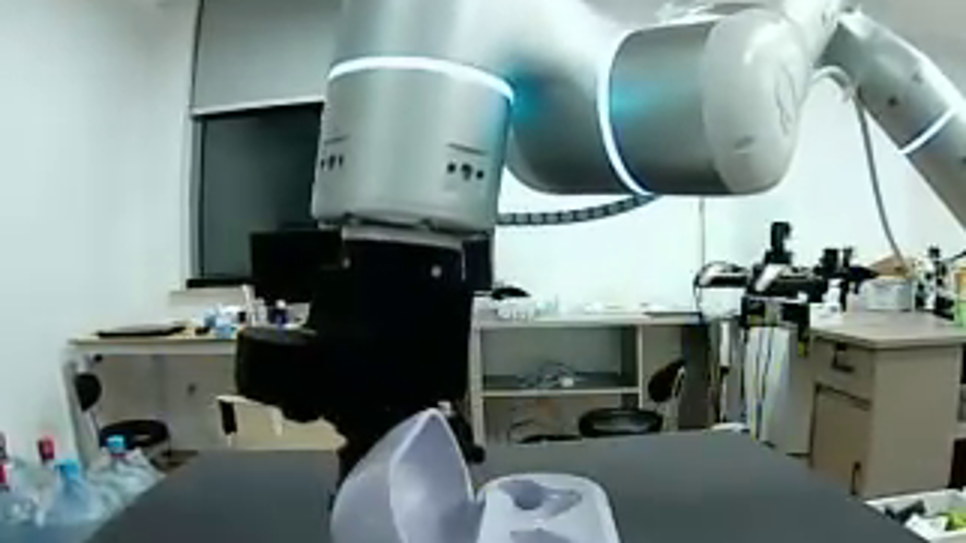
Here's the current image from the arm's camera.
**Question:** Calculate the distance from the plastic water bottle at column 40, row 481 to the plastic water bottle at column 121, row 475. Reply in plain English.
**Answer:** Looks like 26.7 centimeters.

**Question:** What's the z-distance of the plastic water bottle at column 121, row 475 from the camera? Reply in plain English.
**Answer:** I'd estimate 150.0 centimeters.

